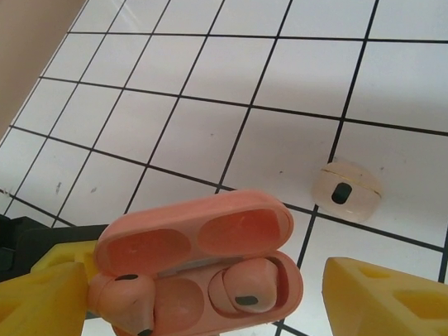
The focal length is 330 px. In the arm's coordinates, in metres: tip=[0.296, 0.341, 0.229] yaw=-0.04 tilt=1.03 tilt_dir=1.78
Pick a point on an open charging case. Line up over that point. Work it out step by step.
Open charging case: pixel (206, 233)
Going straight down, the gripper lands at: (212, 282)
Gap right in the picture: about 0.002 m
Gap up in the picture: about 0.012 m
Picture right, in the arm's axes = (cos(yaw), sin(yaw)) = (cos(-0.04), sin(-0.04)) = (0.999, -0.040)
Picture up, in the arm's axes = (-sin(yaw), cos(yaw)) = (0.040, 0.999)
Move = gap right * picture right + gap up * picture up = 0.002 * (0.999, -0.040) + 0.012 * (0.040, 0.999) = (0.002, 0.012) m
Target = tip + move = (0.296, 0.341) + (0.002, 0.012) = (0.298, 0.353) m
Length of the move = sqrt(0.002^2 + 0.012^2) = 0.012 m
Lined up before moving (within 0.02 m)? 0.012 < 0.02, so yes
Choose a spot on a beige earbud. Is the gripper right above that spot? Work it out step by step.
Beige earbud: pixel (346, 192)
Going straight down, the gripper lands at: (212, 282)
Gap right in the picture: about 0.051 m
Gap up in the picture: about 0.092 m
Picture right, in the arm's axes = (cos(yaw), sin(yaw)) = (cos(-0.04), sin(-0.04)) = (0.999, -0.040)
Picture up, in the arm's axes = (-sin(yaw), cos(yaw)) = (0.040, 0.999)
Move = gap right * picture right + gap up * picture up = 0.051 * (0.999, -0.040) + 0.092 * (0.040, 0.999) = (0.055, 0.090) m
Target = tip + move = (0.296, 0.341) + (0.055, 0.090) = (0.351, 0.431) m
Length of the move = sqrt(0.055^2 + 0.090^2) = 0.105 m
Lined up (within 0.02 m)? 0.105 >= 0.02, so no
